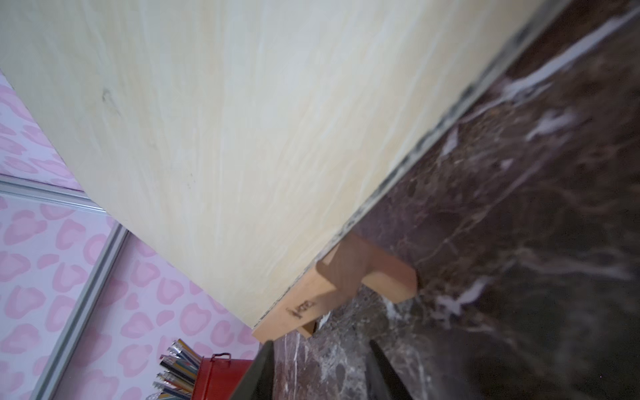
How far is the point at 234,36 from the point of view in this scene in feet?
0.206

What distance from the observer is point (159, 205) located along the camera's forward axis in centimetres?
19.0

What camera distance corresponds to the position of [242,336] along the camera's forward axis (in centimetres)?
59.5

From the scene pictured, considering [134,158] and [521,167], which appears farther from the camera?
[134,158]

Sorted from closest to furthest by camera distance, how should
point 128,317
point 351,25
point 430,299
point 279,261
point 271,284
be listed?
point 351,25 → point 430,299 → point 279,261 → point 271,284 → point 128,317

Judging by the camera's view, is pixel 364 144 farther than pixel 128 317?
No

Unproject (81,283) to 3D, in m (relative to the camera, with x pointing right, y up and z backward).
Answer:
(-0.552, -0.180, -0.522)

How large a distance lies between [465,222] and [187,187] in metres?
0.153

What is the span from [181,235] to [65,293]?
566 millimetres

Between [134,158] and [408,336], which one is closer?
[408,336]

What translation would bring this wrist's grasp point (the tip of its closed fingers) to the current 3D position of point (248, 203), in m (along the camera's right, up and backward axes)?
(-0.035, 0.049, -0.015)

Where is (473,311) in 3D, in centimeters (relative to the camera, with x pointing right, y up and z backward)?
(6.2, -4.1, -9.0)

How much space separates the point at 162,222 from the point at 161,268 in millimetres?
481

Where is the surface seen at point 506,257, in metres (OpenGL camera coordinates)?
(0.070, -0.020, -0.083)

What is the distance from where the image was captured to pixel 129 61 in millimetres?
96

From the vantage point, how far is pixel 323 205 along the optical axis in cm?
8.6

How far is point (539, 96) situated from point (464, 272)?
6.9 cm

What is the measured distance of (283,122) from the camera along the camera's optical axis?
0.071m

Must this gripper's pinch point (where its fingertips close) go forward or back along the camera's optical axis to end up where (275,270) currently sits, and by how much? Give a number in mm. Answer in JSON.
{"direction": "forward", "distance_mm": 53}

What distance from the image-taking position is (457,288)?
98 millimetres

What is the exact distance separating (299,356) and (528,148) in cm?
28.3

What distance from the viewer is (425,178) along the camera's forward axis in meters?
0.131

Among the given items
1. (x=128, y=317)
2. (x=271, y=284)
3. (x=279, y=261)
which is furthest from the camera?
(x=128, y=317)

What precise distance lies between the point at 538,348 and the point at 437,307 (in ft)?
0.126

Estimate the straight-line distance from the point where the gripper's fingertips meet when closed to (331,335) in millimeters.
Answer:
120

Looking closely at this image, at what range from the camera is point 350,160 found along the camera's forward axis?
2.64 inches

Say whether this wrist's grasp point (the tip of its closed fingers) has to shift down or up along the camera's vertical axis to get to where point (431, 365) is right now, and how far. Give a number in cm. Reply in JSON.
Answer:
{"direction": "down", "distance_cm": 1.9}
